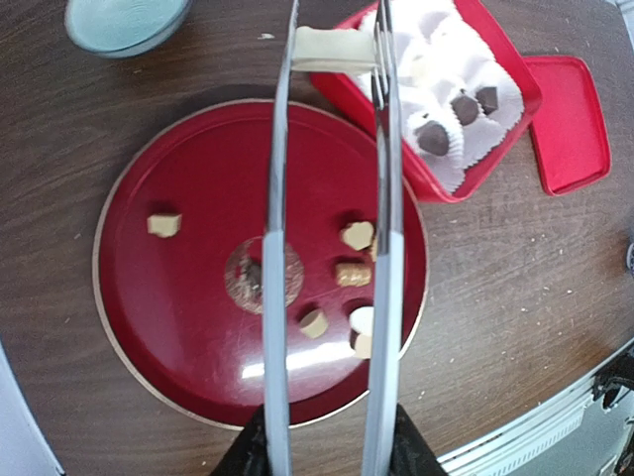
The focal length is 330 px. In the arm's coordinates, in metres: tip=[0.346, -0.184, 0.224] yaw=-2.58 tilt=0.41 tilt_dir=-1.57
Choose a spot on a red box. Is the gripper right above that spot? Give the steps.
Red box: pixel (338, 88)
Going straight down, the gripper lands at: (275, 288)
Offset right in the image ≈ 0.047 m
Offset up in the image ≈ 0.172 m
Image right, in the arm's axes = (cos(yaw), sin(yaw)) = (cos(-2.58), sin(-2.58)) = (-0.846, -0.533)
Image up, in the arm's axes = (-sin(yaw), cos(yaw)) = (0.533, -0.846)
Move = offset right · image right + offset up · image up = 0.047 · (-0.846, -0.533) + 0.172 · (0.533, -0.846) = (0.052, -0.171) m
Target = tip + move = (0.346, -0.184) + (0.052, -0.171) = (0.398, -0.355) m
Distance to move = √(0.052² + (-0.171)²) = 0.179 m
Lined up (within 0.02 m)? 0.179 ≥ 0.02, so no
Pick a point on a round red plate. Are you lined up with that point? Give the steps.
Round red plate: pixel (174, 324)
Going straight down, the gripper lands at: (275, 288)
Offset right in the image ≈ -0.096 m
Offset up in the image ≈ -0.033 m
Image right, in the arm's axes = (cos(yaw), sin(yaw)) = (cos(-2.58), sin(-2.58)) = (-0.846, -0.533)
Image up, in the arm's axes = (-sin(yaw), cos(yaw)) = (0.533, -0.846)
Move = offset right · image right + offset up · image up = -0.096 · (-0.846, -0.533) + (-0.033) · (0.533, -0.846) = (0.064, 0.079) m
Target = tip + move = (0.346, -0.184) + (0.064, 0.079) = (0.410, -0.105) m
Distance to move = √(0.064² + 0.079²) = 0.102 m
Lined up (within 0.02 m)? 0.102 ≥ 0.02, so no
